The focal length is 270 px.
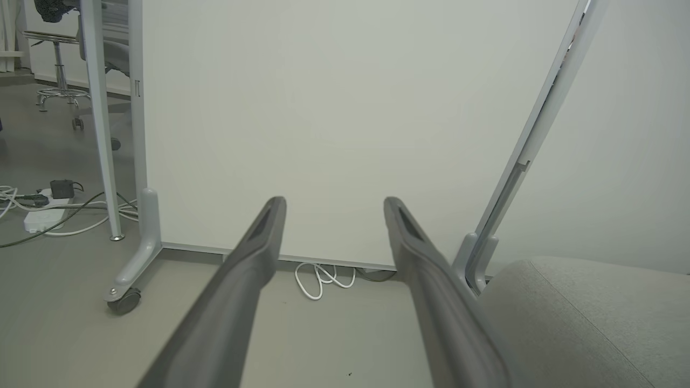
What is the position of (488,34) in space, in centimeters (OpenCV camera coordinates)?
(33.7, -35.6, 60.6)

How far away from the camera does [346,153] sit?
69.0cm

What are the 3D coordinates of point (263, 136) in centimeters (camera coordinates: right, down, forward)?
(-20.1, -12.4, 65.1)

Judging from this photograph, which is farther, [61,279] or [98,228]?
[98,228]

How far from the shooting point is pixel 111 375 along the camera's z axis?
18.97 inches

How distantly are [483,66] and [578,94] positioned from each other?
293mm

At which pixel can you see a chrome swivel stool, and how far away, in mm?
(60,81), 2001 mm

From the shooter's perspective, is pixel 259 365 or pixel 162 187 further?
pixel 162 187

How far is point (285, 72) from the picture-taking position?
598 mm

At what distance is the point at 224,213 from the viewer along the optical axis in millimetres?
724

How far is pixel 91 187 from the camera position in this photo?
3.466 ft

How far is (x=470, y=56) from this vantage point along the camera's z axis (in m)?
0.623

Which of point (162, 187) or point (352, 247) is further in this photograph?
point (352, 247)

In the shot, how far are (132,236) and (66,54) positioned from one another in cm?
256.2

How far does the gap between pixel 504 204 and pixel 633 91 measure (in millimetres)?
459

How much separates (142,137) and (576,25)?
1.089 metres

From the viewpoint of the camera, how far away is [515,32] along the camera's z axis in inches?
23.94

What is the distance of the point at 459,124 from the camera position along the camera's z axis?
0.691 metres
